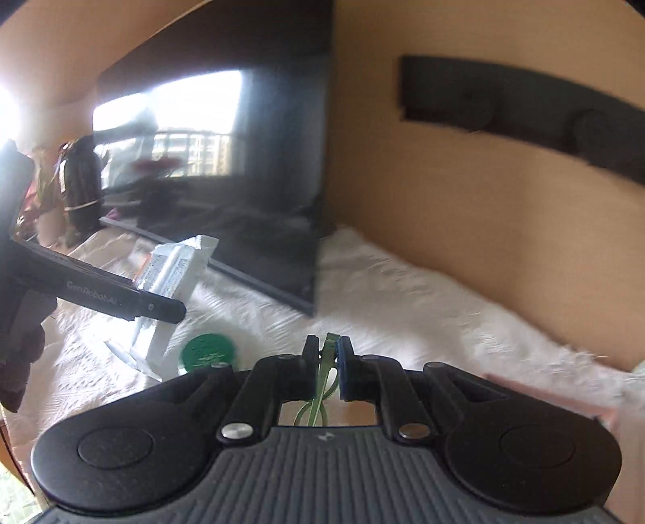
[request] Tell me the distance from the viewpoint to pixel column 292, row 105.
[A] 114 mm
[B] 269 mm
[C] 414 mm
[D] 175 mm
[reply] B
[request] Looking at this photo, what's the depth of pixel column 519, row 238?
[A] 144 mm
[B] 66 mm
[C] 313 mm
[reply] C
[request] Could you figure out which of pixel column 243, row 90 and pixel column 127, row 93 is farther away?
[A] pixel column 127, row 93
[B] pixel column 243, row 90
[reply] A
